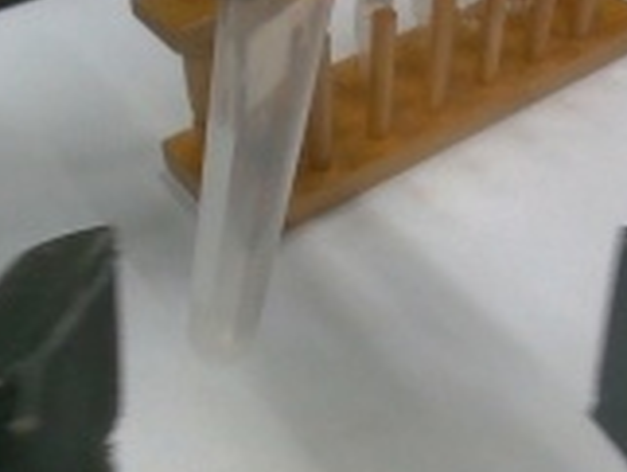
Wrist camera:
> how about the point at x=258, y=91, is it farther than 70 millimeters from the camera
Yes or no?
yes
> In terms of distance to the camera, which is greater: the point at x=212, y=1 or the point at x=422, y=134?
Of the point at x=212, y=1 and the point at x=422, y=134, the more remote from the camera is the point at x=422, y=134.
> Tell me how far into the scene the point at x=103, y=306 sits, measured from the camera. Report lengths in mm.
The distance from the camera to the point at x=103, y=306 is 85 millimeters.
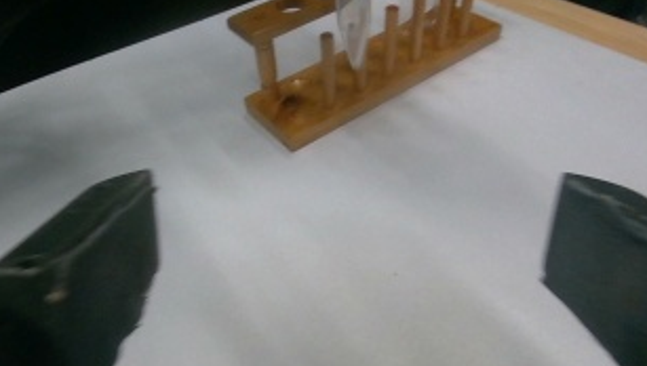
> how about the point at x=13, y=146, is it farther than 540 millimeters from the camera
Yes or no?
no
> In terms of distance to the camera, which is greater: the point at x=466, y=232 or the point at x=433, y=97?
Of the point at x=466, y=232 and the point at x=433, y=97, the more remote from the camera is the point at x=433, y=97.
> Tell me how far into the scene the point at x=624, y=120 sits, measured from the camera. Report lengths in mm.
The distance from the camera to the point at x=624, y=120 is 342 millimeters.
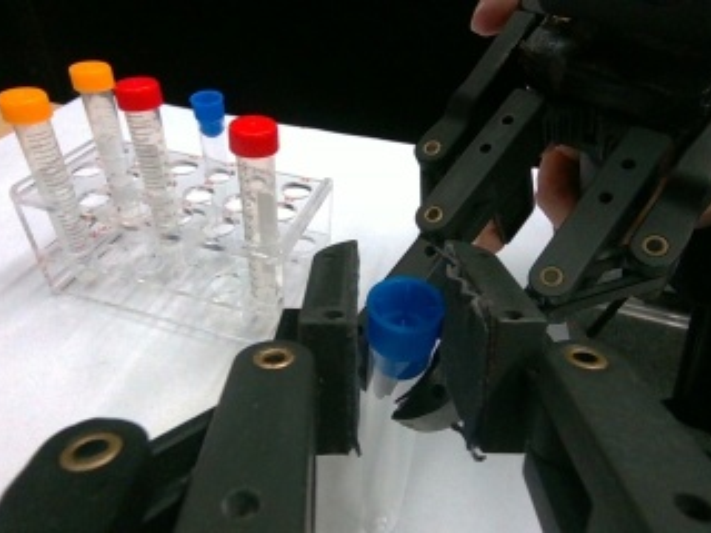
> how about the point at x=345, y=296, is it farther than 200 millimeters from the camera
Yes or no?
no
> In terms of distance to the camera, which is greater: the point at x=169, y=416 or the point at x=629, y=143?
Of the point at x=169, y=416 and the point at x=629, y=143, the more remote from the camera is the point at x=169, y=416.
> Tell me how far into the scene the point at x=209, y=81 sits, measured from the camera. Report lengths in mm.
The distance from the camera to the point at x=209, y=81 is 1126 millimeters.
